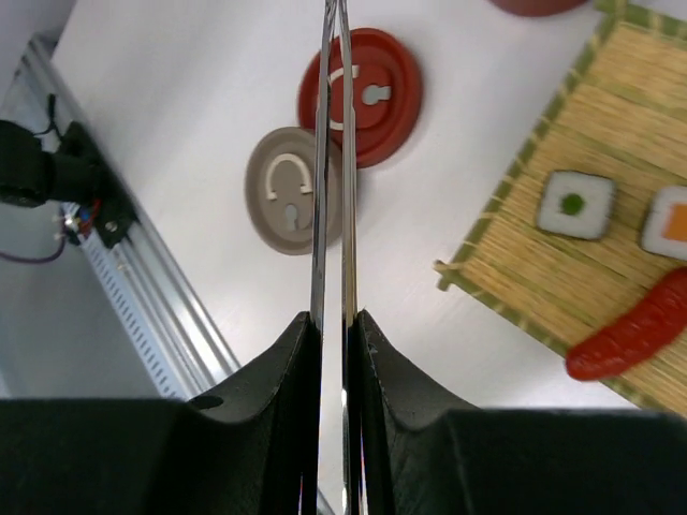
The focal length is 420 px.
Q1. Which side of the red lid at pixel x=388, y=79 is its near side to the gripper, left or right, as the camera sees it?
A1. Left.

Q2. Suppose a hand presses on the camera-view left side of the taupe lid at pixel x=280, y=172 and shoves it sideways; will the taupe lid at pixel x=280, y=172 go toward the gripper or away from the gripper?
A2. Toward the gripper.

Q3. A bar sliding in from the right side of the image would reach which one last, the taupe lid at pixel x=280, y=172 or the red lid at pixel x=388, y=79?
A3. The taupe lid.

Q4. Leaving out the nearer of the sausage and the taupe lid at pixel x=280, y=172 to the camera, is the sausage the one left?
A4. No.

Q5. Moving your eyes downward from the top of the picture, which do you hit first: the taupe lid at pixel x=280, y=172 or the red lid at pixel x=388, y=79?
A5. The red lid.

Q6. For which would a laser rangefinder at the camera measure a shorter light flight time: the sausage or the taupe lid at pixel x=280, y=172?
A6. The sausage.

